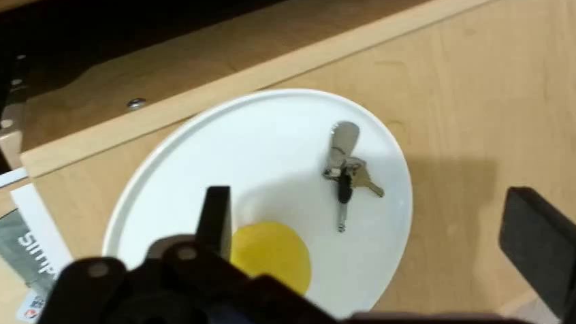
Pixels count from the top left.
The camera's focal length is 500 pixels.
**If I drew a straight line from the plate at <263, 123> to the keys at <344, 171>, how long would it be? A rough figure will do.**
Roughly 82 millimeters

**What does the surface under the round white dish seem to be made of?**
Light-coloured wood

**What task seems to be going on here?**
Reaching towards items on a plate

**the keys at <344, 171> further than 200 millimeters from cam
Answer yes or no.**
Yes

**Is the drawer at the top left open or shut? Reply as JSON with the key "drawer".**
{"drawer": "open"}

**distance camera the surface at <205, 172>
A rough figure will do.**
Roughly 368 millimeters

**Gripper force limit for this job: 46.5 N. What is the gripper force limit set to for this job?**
The gripper force limit is set to 46.5 N.

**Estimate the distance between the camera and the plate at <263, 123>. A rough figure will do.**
Roughly 370 millimeters

